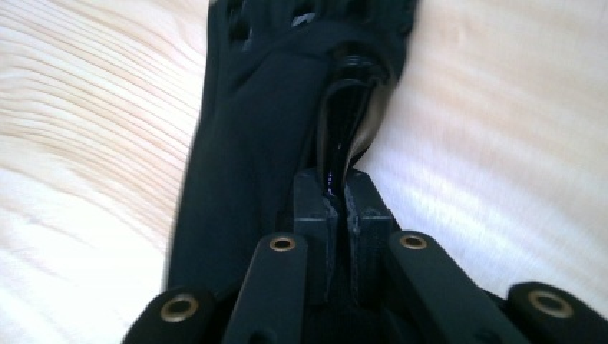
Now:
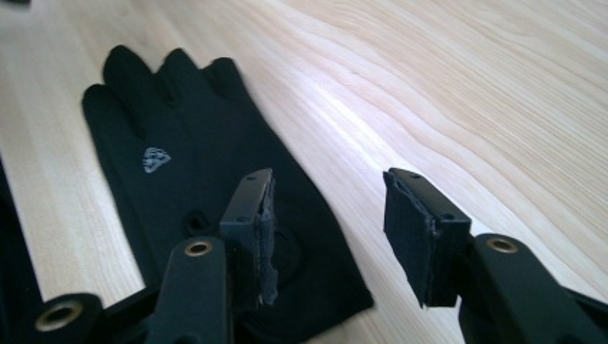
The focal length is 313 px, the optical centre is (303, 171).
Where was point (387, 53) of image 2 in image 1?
[91, 167]
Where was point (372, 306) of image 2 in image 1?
out of view
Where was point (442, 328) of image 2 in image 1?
out of view
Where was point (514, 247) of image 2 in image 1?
on the gripper
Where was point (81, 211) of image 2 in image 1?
out of view
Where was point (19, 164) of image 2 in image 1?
out of view
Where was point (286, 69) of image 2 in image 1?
out of view
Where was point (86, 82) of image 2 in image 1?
out of view
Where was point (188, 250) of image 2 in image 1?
on the gripper
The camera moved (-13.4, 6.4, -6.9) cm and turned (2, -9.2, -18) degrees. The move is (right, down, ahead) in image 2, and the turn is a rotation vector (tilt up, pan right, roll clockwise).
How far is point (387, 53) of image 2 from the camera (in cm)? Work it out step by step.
Match in image 1: (91, 167)
Lens distortion: small
Corrected for the turn = (91, 167) rotated by (-2, 9.2, 18) degrees = (166, 125)
Parallax in x = 166 - 387 = -221 px
Pixels from centre = 166 - 303 = -137 px
Depth = (focal length * move right - pixels from centre * move ahead) / parallax = (313 * (-13.4) - (-137) * (-6.9)) / (-221) = (-4194.2 - 945.3) / (-221) = -5139.5 / (-221) = 23.3 cm
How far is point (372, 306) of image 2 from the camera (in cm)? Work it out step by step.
Match in image 1: out of view, so can't triangulate
Depth: about 15.5 cm
